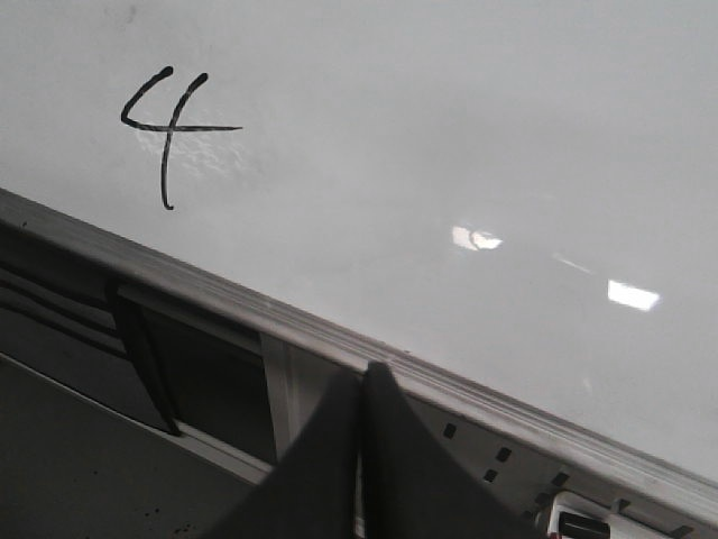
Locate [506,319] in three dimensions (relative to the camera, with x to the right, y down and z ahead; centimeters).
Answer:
(7.0, 3.0, 27.0)

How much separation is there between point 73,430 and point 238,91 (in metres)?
1.046

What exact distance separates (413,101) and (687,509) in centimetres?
23.1

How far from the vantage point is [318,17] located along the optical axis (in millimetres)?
279

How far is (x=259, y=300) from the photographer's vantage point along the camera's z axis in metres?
0.307

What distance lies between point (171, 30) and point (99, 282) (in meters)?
0.230

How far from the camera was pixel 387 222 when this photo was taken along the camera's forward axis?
0.926 ft

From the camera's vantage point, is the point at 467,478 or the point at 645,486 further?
the point at 645,486

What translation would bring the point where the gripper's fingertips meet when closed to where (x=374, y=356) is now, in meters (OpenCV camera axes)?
(0.005, 0.021, 0.175)

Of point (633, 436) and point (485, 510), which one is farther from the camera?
point (633, 436)

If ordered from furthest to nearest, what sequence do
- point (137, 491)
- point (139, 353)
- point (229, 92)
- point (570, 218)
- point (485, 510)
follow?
point (137, 491) → point (139, 353) → point (229, 92) → point (570, 218) → point (485, 510)

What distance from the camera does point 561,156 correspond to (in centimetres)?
25.4

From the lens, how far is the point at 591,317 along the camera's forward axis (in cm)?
25.9

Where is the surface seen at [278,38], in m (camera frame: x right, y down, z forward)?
(-0.044, -0.114, 0.286)

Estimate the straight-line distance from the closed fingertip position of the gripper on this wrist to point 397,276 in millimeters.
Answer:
169

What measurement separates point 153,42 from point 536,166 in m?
0.219

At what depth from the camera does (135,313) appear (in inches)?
19.10

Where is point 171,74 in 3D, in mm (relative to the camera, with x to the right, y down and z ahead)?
(-107, -102, 308)

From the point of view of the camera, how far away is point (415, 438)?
0.084m

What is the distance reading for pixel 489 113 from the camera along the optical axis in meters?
0.260

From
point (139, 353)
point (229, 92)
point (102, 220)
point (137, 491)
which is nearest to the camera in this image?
point (229, 92)

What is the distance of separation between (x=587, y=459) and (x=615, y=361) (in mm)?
48

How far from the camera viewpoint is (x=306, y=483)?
0.073m

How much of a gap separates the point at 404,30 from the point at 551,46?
6.9 centimetres

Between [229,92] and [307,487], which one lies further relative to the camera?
[229,92]

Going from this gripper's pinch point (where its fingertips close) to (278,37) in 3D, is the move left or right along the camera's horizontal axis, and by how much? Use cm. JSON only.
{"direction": "left", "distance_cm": 4.5}

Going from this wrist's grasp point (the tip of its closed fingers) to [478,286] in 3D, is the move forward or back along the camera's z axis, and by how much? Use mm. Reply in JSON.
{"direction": "forward", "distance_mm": 155}
